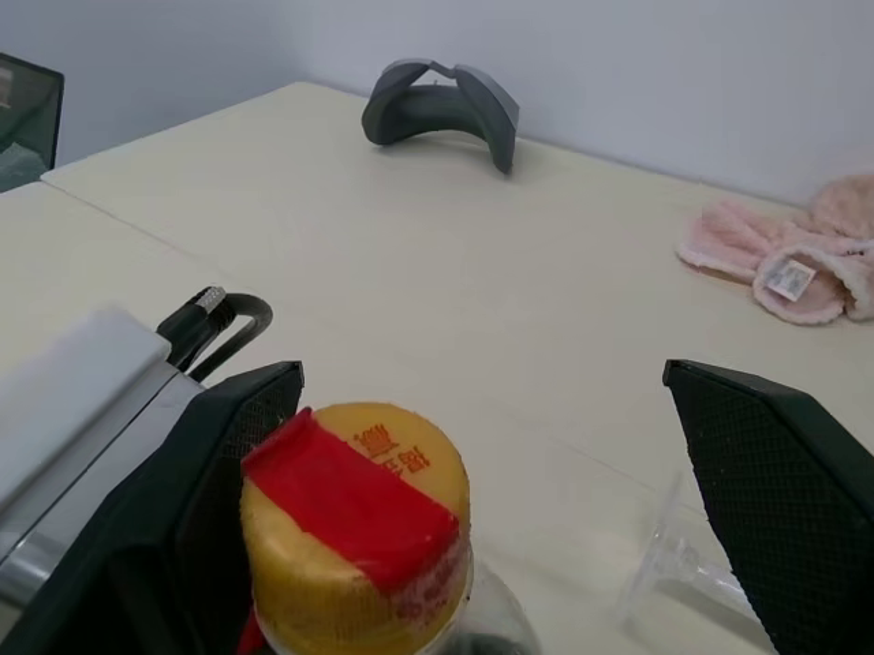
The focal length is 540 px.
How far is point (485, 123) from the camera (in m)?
0.53
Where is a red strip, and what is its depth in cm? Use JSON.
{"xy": [384, 526], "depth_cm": 6.2}
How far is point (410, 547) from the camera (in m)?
0.06
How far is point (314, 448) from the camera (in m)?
0.07
